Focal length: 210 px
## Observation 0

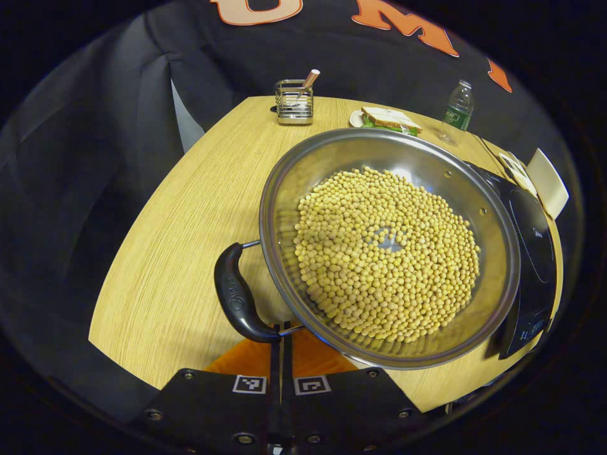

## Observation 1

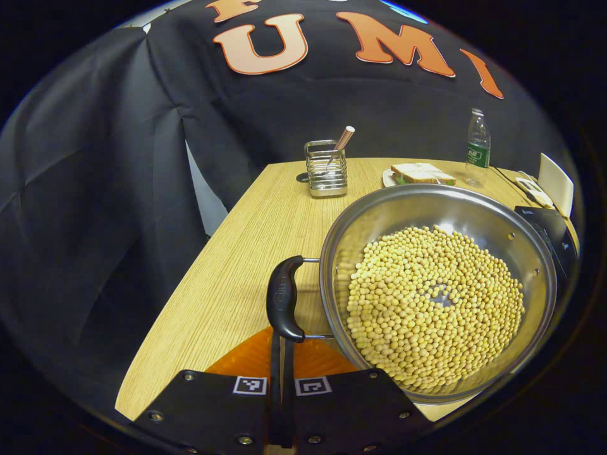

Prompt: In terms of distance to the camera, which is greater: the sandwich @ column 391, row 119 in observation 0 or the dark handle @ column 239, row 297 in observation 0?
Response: The sandwich.

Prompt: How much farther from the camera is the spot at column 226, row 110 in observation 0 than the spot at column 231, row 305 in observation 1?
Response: 39.7 cm.

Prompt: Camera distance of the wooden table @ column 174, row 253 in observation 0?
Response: 18.2 cm.

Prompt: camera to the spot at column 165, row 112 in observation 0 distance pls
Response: 45.4 cm.

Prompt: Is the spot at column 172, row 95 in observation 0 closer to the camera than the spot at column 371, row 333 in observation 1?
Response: No.

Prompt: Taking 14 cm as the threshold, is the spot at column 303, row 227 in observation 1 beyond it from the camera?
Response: Yes.

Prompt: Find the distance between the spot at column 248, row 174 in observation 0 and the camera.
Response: 25.5 cm.

